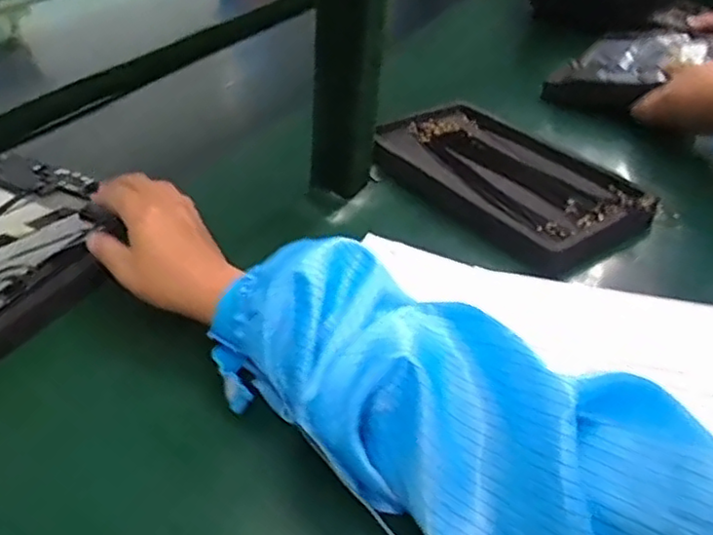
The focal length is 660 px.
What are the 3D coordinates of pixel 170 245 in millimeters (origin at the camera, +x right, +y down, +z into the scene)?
(-116, -14, 412)

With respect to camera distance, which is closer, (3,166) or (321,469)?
(321,469)

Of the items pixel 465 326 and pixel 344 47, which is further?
pixel 344 47

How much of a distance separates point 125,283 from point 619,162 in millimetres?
567

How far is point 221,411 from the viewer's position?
0.377 meters

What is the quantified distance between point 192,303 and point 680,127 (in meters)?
0.576

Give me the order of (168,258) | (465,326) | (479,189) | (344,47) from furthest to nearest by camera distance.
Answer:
1. (479,189)
2. (344,47)
3. (168,258)
4. (465,326)

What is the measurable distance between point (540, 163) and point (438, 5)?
0.733 meters

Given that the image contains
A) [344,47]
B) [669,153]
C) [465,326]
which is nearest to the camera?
[465,326]

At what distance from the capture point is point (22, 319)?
42.2 cm

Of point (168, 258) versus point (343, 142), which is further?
point (343, 142)

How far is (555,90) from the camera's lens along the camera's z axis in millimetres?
793

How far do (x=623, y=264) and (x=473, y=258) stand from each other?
136mm

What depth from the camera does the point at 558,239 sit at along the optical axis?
533 millimetres

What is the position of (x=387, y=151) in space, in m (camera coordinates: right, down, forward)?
(0.029, -0.108, 0.617)

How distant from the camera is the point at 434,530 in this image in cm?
29.5

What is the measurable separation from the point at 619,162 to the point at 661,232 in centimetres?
20.7

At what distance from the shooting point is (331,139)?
21.86 inches

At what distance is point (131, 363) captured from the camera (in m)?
0.400

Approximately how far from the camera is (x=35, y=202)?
0.519 metres

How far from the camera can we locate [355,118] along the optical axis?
54.1 cm

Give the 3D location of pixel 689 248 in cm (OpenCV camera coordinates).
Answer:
(28.6, -1.6, 57.1)

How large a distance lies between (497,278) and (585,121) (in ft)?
1.266
